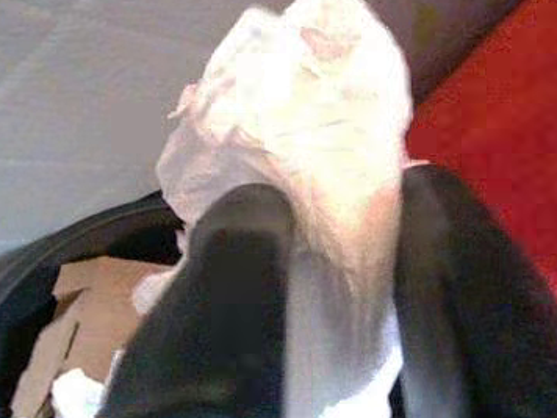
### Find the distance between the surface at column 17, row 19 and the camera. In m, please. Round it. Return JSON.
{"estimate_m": 0.20}

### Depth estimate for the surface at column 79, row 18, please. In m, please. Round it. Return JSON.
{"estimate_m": 0.21}

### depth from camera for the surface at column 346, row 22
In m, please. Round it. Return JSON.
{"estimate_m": 0.10}

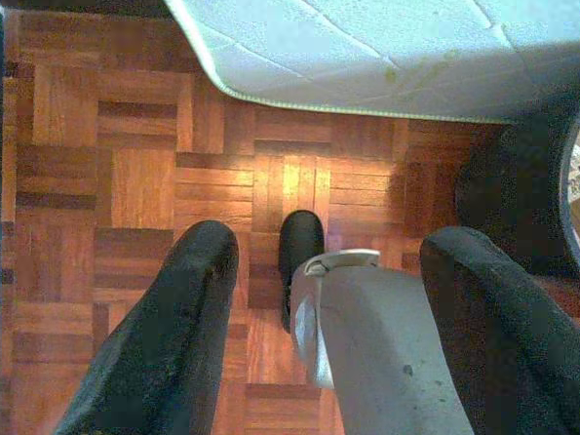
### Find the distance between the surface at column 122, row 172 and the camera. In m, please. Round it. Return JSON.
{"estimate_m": 0.63}

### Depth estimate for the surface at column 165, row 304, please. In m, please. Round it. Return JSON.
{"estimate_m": 0.07}

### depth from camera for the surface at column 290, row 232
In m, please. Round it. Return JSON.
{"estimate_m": 0.62}

